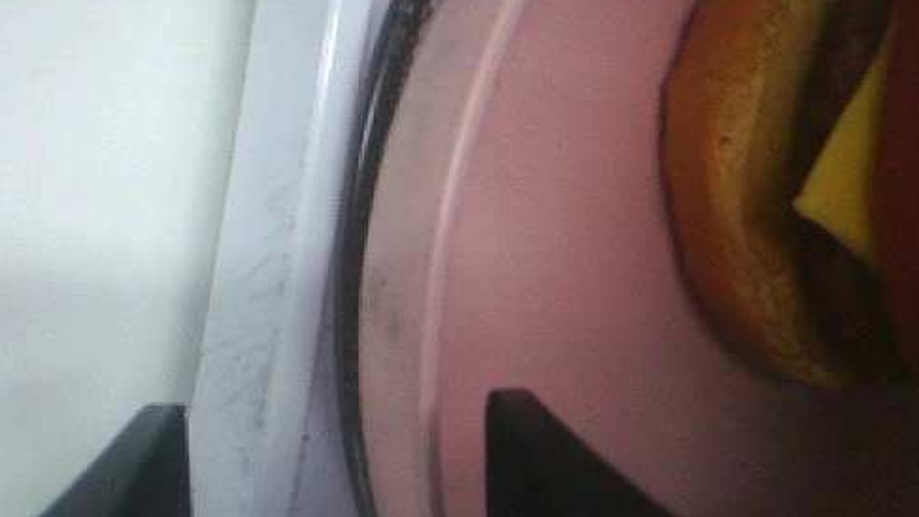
How far away does the pink plate at x=555, y=174 sit from the point where this was shot?
A. 36.6 cm
B. 13.2 cm
C. 26.1 cm
D. 18.6 cm
D.
How far away does the burger at x=753, y=155 sit from the point where this was shot?
A. 58.3 cm
B. 18.0 cm
C. 32.3 cm
D. 10.0 cm
B.
Could you tell me how far to the left or right the pink plate at x=555, y=174 is from the fingers?
A. right by 4.6 cm
B. left by 4.6 cm
A.
Is the tool tip left of the burger at x=753, y=155?
A. Yes
B. No
A.
